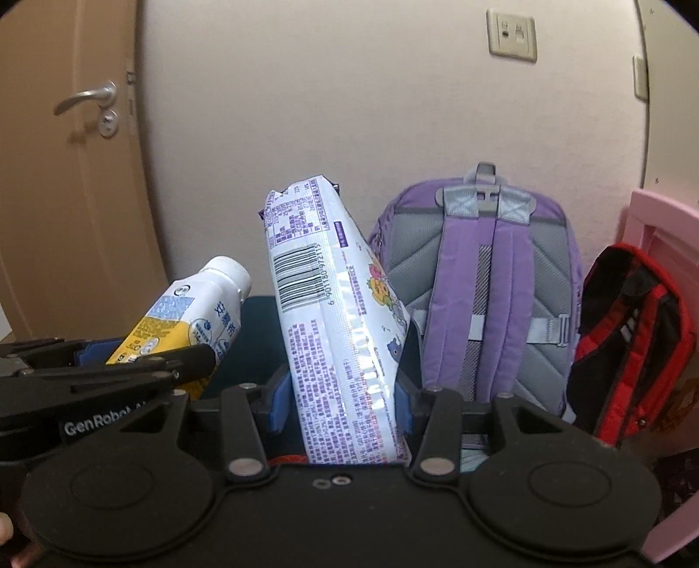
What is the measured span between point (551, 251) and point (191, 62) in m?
0.712

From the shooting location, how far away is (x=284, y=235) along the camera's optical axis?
5.83 inches

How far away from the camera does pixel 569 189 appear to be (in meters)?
0.441

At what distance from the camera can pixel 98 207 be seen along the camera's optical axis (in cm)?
51.8

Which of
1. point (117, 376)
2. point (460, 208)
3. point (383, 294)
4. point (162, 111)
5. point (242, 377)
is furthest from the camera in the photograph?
point (162, 111)

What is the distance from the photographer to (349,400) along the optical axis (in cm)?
11.3

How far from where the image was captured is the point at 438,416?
78 mm

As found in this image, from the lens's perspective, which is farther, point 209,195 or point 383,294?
point 209,195

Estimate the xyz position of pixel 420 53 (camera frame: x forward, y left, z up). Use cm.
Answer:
(39.7, -11.9, 38.3)

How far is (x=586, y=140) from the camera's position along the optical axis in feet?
1.276

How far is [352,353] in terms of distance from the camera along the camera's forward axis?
0.392 feet

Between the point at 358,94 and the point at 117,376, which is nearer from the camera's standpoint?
the point at 117,376

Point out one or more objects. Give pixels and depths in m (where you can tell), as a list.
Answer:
- dark teal bin [258,345]
- snack packet [345,350]: 0.120 m

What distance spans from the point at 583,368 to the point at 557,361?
8.0 cm

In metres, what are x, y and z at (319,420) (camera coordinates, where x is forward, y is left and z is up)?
(0.113, 0.009, -0.045)

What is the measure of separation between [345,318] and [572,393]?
1.570 ft

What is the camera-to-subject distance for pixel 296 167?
0.540 metres

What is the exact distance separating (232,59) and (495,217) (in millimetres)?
527
